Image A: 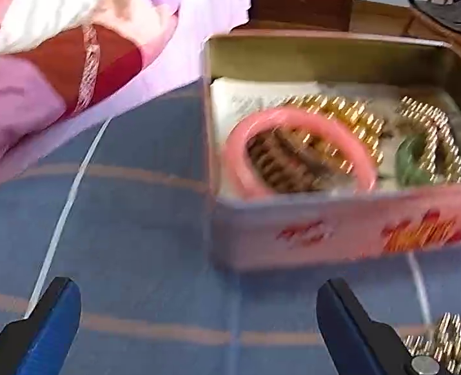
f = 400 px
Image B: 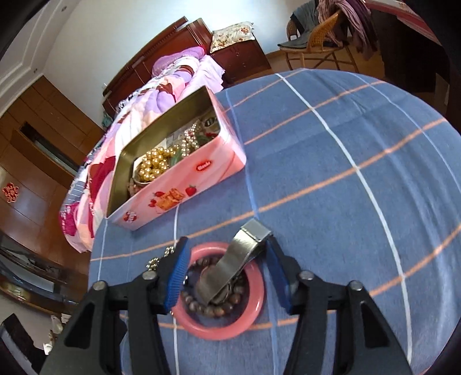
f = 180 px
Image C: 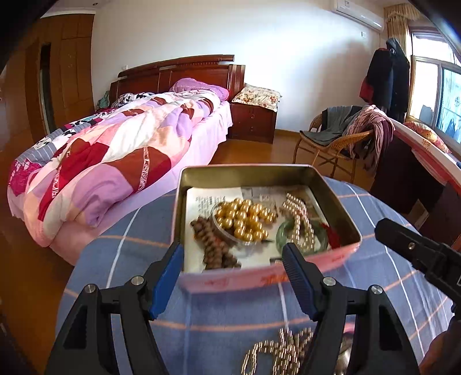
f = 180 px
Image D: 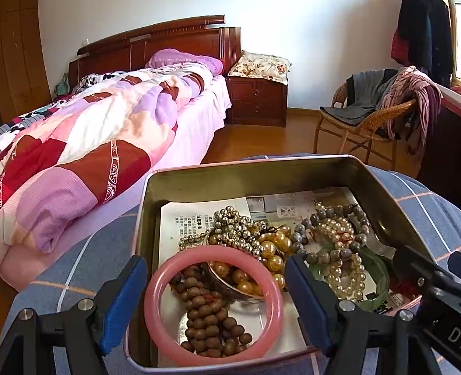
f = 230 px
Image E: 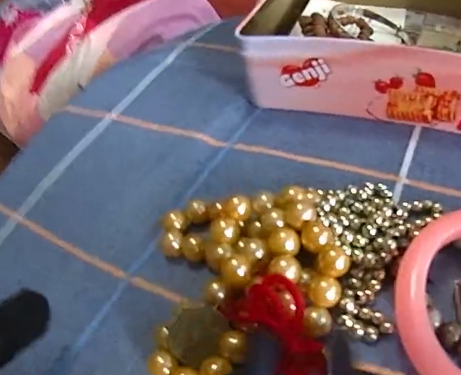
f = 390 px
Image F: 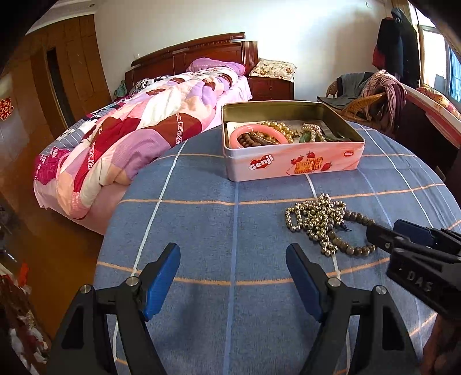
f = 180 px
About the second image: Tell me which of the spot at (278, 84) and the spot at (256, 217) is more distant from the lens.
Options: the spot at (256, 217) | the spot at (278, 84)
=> the spot at (278, 84)
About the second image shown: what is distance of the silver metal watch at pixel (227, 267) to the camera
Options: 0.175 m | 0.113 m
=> 0.113 m
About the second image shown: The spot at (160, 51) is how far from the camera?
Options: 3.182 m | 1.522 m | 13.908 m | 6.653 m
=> 1.522 m
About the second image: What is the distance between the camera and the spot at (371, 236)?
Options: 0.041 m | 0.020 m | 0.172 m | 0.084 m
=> 0.084 m
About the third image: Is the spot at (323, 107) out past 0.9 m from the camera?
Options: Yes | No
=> Yes
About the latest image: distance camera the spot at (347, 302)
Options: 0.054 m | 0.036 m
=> 0.054 m
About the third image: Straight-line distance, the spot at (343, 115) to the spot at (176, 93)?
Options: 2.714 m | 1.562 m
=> 1.562 m
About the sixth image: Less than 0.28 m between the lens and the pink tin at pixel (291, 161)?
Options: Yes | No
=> Yes
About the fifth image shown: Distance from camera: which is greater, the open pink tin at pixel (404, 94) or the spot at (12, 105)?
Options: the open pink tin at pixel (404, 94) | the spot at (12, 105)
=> the spot at (12, 105)
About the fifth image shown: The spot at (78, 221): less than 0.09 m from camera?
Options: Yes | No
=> No
